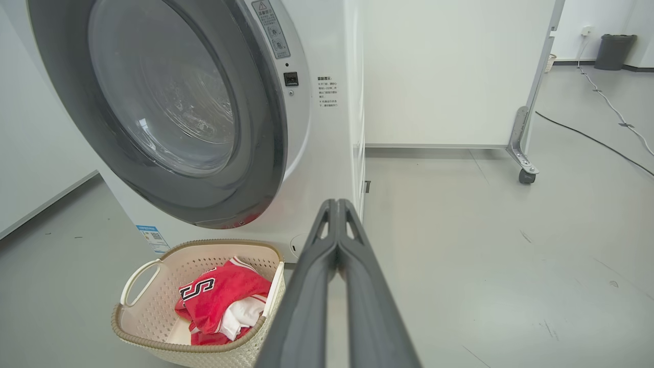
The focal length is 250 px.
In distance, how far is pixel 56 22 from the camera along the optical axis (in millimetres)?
354

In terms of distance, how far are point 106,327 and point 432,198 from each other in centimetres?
94.7

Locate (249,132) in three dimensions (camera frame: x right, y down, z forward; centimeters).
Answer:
(-9.8, -6.4, 32.5)

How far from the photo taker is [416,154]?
1094 millimetres

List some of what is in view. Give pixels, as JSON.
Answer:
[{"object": "dark bin", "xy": [612, 50]}, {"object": "cable", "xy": [587, 136]}]

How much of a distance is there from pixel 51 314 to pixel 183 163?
0.564m

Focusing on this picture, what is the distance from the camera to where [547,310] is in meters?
0.498

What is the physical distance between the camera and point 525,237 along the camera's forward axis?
0.665m

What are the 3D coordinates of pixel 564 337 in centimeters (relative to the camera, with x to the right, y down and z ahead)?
(45.4, 29.6, 45.0)

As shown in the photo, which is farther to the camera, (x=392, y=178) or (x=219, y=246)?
(x=392, y=178)

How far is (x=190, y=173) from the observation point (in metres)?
0.468

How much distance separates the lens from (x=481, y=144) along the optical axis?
959mm

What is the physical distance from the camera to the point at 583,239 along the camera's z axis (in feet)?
2.094

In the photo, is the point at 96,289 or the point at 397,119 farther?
the point at 397,119

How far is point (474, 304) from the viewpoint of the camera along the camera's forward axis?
525 millimetres

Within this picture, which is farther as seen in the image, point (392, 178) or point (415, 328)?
point (392, 178)

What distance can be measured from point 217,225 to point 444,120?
2.805 feet

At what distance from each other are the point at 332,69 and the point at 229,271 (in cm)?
40.9
